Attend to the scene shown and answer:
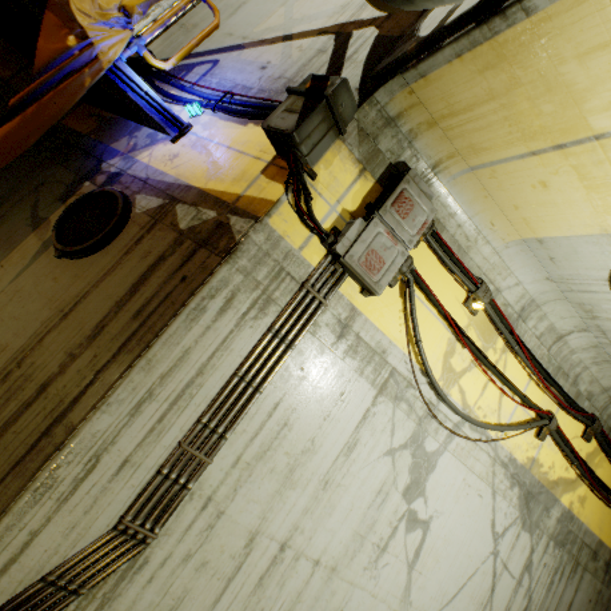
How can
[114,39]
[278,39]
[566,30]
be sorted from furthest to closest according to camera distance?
[278,39] → [114,39] → [566,30]

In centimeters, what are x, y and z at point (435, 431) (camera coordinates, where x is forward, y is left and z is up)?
(472, -145, -137)

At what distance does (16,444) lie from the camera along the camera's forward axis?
3.43 meters

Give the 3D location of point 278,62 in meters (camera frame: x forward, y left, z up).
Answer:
(4.81, 0.31, 2.86)

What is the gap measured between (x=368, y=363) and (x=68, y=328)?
2.68 meters

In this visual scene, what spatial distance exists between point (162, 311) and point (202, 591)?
7.56 feet

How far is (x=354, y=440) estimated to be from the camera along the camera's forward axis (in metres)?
4.29

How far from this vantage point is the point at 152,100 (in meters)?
4.52

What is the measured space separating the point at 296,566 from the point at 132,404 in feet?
7.07

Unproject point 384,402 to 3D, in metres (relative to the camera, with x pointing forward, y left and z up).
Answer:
(4.40, -0.83, -0.97)

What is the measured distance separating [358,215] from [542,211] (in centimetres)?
183

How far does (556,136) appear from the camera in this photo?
3.15 m

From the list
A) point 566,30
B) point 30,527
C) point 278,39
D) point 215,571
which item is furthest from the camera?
point 278,39

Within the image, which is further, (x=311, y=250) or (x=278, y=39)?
(x=278, y=39)

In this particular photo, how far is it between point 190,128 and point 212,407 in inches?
118

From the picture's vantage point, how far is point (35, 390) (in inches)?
143

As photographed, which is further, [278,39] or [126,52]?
[278,39]

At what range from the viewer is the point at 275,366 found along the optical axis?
384 cm

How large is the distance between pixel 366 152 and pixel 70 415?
131 inches

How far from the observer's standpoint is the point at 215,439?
12.1ft

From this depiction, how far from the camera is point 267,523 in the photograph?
3984 mm

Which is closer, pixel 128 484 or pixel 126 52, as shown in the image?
pixel 128 484

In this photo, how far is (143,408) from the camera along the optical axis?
11.4 ft
